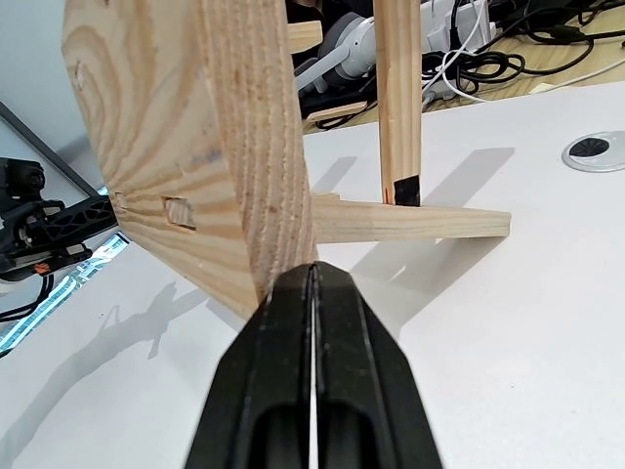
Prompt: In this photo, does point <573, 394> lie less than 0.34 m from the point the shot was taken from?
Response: Yes.

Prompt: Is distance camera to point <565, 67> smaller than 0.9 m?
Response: Yes.

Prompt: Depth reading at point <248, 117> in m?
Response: 0.09 m.

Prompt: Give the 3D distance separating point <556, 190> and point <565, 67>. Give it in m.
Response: 0.25 m.

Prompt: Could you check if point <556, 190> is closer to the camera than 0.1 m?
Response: No.

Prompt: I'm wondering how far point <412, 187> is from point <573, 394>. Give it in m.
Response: 0.14 m.

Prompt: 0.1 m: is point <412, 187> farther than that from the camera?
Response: Yes.

